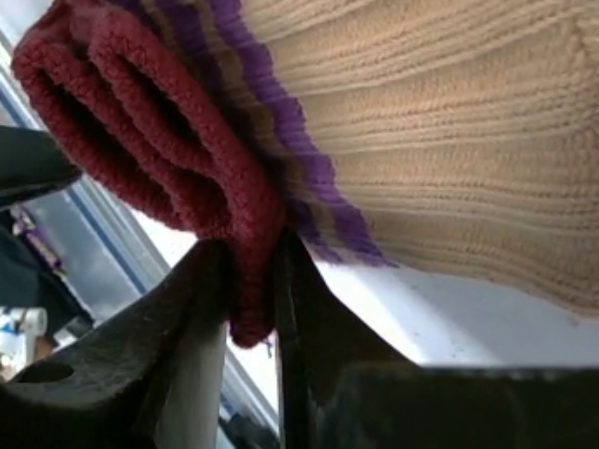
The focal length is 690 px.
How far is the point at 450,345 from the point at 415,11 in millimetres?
90

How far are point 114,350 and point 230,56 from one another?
0.183 feet

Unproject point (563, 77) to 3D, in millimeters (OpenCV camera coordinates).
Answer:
(29, -16, 74)

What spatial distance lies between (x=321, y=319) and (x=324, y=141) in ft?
0.104

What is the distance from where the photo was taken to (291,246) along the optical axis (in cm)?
13.2

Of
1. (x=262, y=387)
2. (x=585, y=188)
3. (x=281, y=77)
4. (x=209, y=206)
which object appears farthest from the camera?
(x=262, y=387)

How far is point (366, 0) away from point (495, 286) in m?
0.061

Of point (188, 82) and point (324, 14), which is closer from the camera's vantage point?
point (324, 14)

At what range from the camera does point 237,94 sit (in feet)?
0.400

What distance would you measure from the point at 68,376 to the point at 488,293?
80 mm

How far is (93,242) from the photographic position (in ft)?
1.475

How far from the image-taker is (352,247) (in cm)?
12.7

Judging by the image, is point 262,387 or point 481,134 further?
point 262,387

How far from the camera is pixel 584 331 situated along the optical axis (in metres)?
0.114

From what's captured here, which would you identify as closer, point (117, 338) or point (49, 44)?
point (117, 338)

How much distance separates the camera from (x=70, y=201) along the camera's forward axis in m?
0.391

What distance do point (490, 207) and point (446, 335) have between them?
0.062 meters

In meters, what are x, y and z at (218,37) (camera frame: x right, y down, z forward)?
(-0.014, -0.032, 0.115)

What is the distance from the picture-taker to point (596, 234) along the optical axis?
0.084 metres

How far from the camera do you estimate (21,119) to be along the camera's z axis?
378 mm

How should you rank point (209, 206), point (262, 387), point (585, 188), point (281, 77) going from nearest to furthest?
point (585, 188)
point (281, 77)
point (209, 206)
point (262, 387)

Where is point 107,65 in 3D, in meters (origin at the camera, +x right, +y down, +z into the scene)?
(-0.034, -0.028, 0.116)

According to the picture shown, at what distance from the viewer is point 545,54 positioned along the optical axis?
7.4cm
